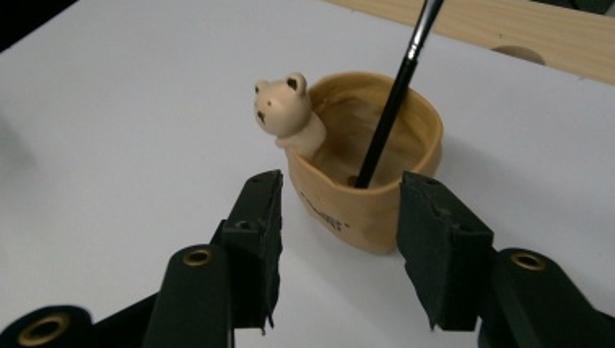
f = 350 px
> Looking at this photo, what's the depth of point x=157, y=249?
It's roughly 0.250 m from the lens.
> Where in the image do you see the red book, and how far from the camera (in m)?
No red book in view, so I can't say.
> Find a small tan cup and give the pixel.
x=360, y=217
